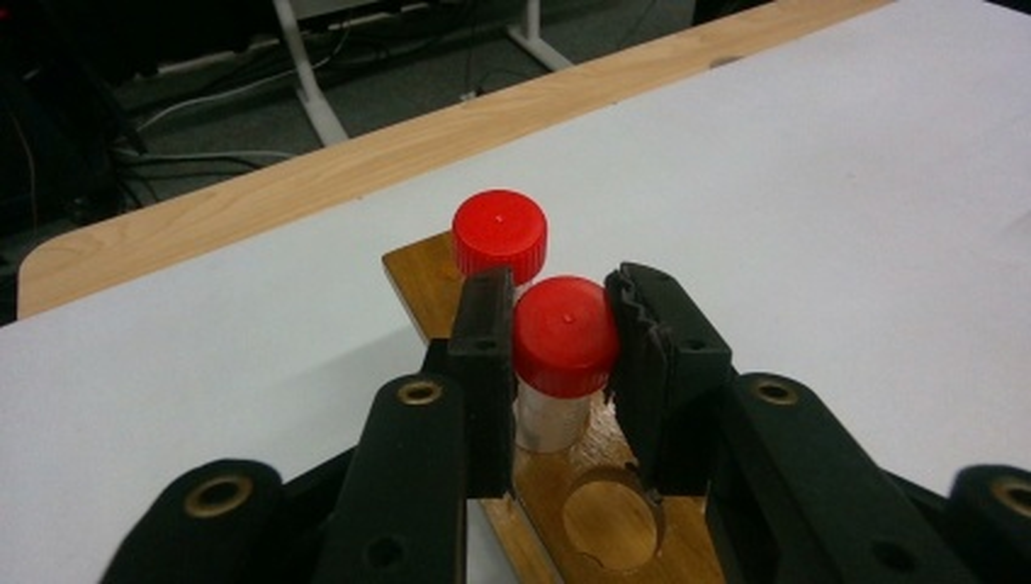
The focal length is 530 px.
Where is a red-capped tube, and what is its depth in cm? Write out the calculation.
Location: (502, 232)
Edges: (453, 237), (545, 237)
Apparent size = 545 - 453 = 92 px
Actual size ~ 1.7 cm
Distance = focal length * actual size / apparent size = 530 * 1.7 / 92 = 9.8 cm
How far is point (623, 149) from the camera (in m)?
0.35
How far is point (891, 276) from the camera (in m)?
0.28
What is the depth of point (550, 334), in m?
0.09
